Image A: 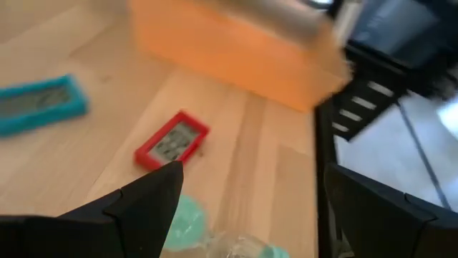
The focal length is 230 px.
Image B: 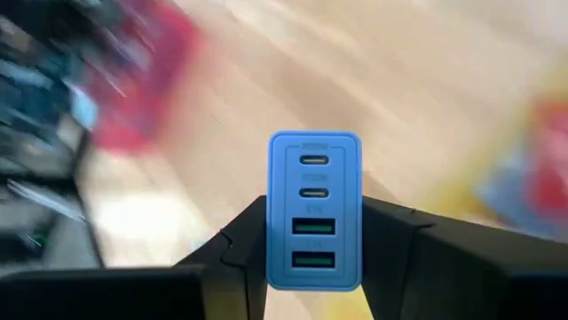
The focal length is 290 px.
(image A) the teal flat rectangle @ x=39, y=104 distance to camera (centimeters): 18
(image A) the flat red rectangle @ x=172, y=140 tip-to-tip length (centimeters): 6
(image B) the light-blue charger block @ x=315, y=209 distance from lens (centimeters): 8
